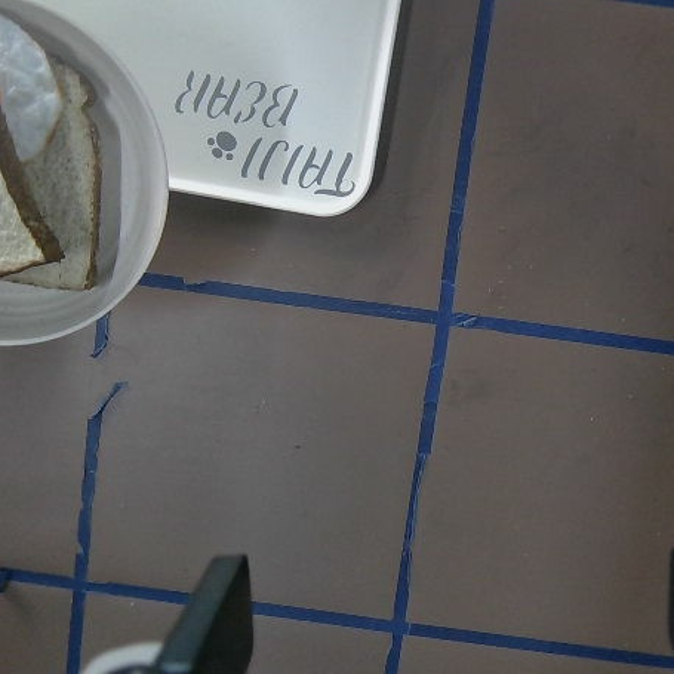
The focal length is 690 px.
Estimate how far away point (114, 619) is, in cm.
52.4
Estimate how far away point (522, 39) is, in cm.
47.7
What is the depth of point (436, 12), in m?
0.476
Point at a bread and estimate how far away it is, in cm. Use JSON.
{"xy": [64, 177], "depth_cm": 35.5}
